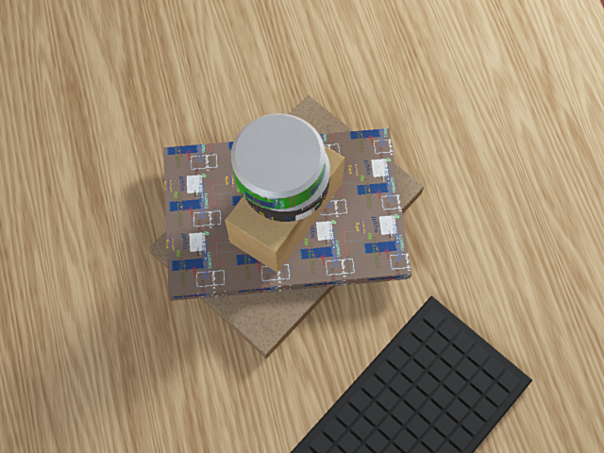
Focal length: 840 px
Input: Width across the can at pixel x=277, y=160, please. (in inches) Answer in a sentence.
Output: It's about 3.3 in across.
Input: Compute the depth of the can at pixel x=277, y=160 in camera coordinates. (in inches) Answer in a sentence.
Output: The camera is 29.5 in from the can at pixel x=277, y=160.
